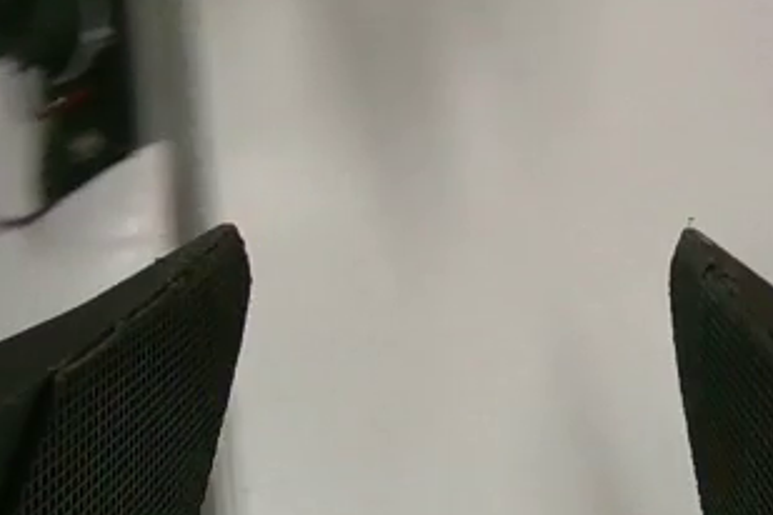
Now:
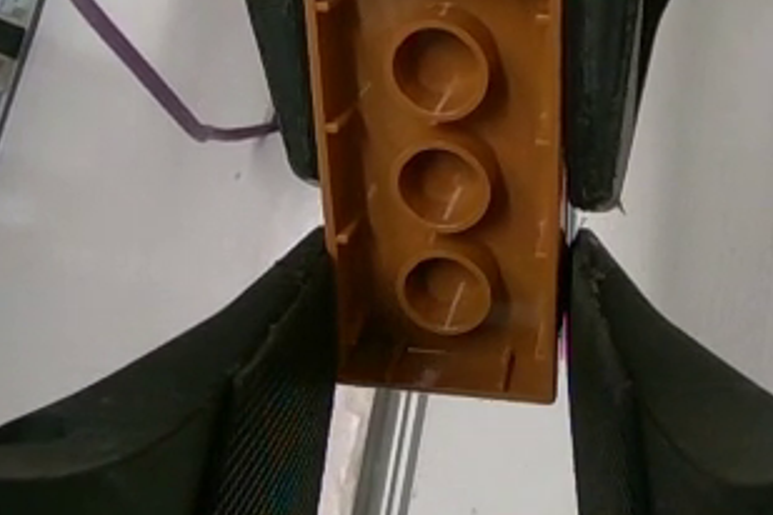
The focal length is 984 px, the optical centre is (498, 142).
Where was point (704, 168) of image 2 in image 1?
[375, 64]
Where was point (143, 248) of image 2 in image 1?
out of view
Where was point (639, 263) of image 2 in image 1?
[351, 151]
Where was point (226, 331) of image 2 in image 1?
on the gripper
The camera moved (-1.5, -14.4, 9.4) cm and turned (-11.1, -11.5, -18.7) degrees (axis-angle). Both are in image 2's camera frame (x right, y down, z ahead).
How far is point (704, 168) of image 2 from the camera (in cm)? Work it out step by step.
In image 1: (375, 64)
Lens distortion: small
Corrected for the turn = (375, 64) rotated by (11.1, 11.5, 18.7) degrees = (634, -135)
Parallax in y = -135 - 168 = -303 px
Pixels from centre = -135 - 142 = -277 px
Depth = (focal length * move down - pixels from centre * move ahead) / parallax = (984 * (-14.4) - (-277) * 9.4) / (-303) = (-14169.6 - (-2603.8)) / (-303) = -11565.8 / (-303) = 38.2 cm
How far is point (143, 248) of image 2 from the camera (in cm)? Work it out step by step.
In image 1: out of view, so can't triangulate
Depth ~ 61.7 cm
